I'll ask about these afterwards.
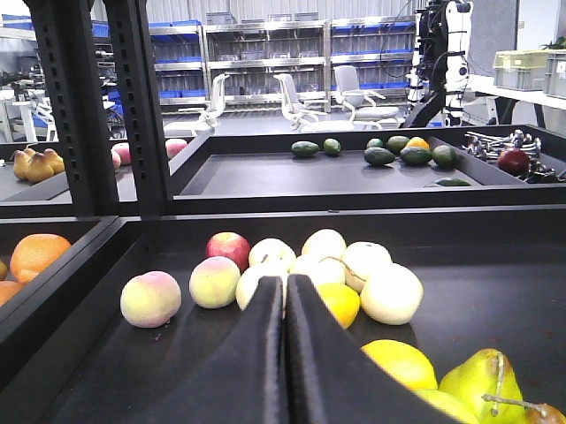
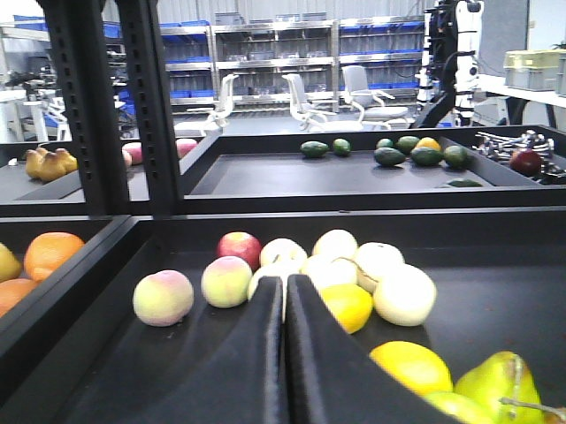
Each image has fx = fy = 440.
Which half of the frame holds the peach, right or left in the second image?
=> left
